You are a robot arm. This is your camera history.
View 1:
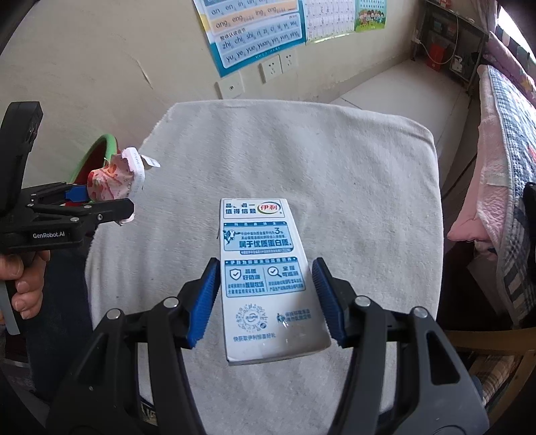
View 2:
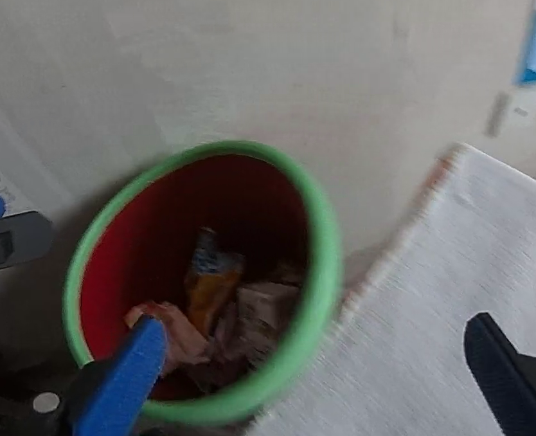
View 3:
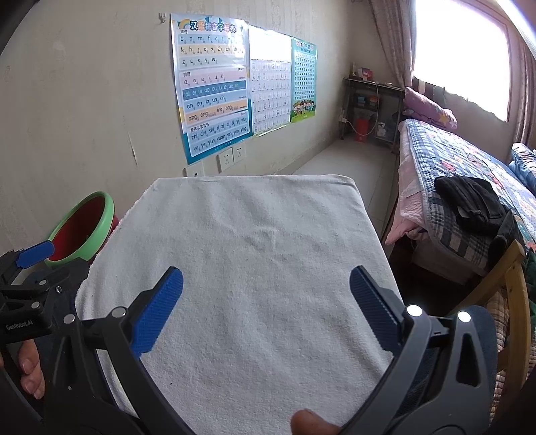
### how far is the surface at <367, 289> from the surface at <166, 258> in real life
I get 0.318 m.

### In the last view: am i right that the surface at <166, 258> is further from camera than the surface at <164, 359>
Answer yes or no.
Yes

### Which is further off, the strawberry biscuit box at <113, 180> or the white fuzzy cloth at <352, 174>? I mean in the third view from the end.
The white fuzzy cloth, it's more distant.

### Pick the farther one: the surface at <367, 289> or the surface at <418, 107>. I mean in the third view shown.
My answer is the surface at <418, 107>.

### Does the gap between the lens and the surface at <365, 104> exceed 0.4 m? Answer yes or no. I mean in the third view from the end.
Yes

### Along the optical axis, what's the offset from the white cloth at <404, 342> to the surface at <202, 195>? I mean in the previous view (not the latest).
The gap is 0.141 m.

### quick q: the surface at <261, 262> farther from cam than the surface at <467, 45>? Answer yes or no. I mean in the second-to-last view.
Yes

